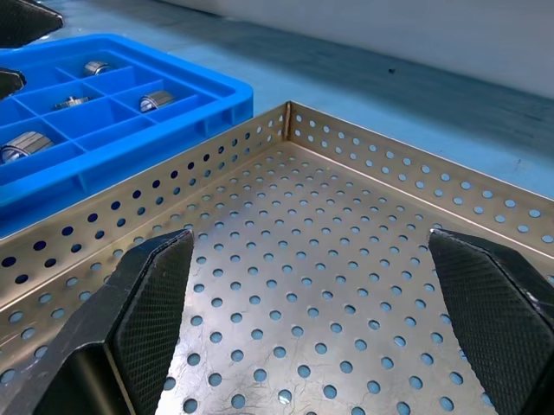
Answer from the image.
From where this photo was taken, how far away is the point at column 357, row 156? 27.5cm.
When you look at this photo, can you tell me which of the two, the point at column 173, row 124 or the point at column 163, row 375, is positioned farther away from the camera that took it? The point at column 173, row 124.
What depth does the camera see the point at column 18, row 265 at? 17.2cm.
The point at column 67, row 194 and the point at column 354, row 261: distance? 17.2cm.
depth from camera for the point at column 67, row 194 18.9cm.
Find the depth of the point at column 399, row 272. 20.2cm.
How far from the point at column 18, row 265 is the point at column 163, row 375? 14.6cm.
